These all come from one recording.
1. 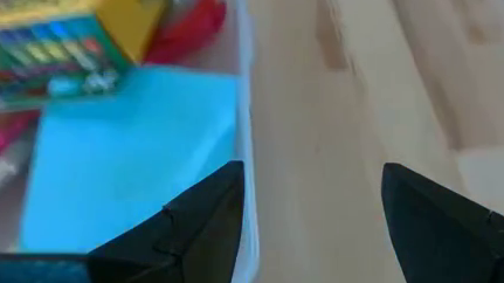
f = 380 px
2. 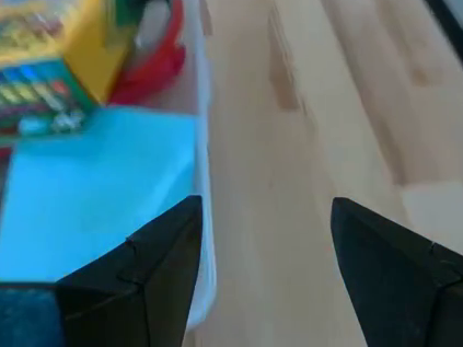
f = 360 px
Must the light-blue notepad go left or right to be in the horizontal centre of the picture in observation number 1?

Right

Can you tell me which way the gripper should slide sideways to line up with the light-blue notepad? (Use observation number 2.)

Left

